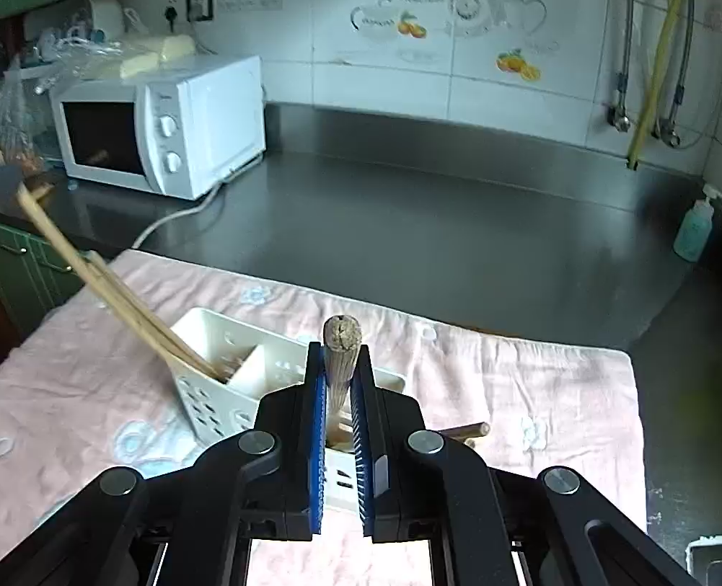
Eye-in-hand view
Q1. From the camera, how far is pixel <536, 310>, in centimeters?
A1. 62.3 cm

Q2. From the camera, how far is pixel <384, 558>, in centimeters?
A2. 33.8 cm

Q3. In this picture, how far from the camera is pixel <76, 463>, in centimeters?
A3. 37.1 cm

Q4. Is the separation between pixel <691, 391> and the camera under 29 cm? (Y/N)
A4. N

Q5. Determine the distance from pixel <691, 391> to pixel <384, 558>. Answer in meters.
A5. 0.472 m

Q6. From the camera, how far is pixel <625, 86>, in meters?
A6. 0.746 m

